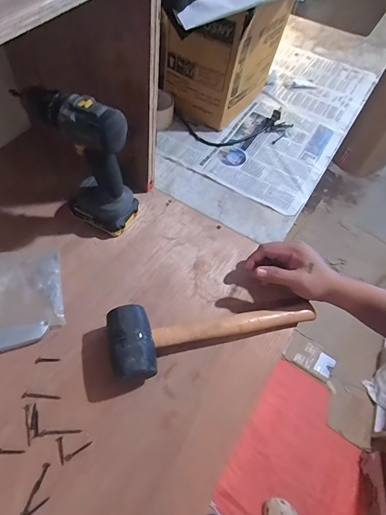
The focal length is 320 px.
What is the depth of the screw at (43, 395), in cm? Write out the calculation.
Opposite edges: (21, 395), (60, 397)
Real span ≈ 5.3 cm
Apparent span = √((60 - 21)² + (397 - 395)²) = 39 px
Distance from the camera = focal length · real span / apparent span = 320 · 5.3 / 39 = 43.5 cm
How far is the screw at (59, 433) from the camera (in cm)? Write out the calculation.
Opposite edges: (38, 434), (82, 430)
Real span ≈ 5.7 cm
Apparent span = √((82 - 38)² + (434 - 430)²) = 44 px
Distance from the camera = focal length · real span / apparent span = 320 · 5.7 / 44 = 41.5 cm
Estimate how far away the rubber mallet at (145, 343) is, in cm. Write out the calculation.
Opposite edges: (106, 325), (315, 318)
Real span ≈ 30.3 cm
Apparent span = √((315 - 106)² + (325 - 318)²) = 209 px
Distance from the camera = focal length · real span / apparent span = 320 · 30.3 / 209 = 46.4 cm
